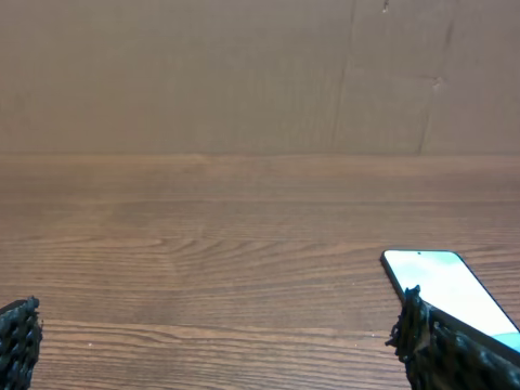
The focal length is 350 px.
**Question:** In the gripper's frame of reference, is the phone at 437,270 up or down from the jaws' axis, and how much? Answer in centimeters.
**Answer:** down: 14.2

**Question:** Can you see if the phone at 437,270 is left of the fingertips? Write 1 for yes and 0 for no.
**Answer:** 0

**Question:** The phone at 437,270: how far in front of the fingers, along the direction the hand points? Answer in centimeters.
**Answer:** 20.2

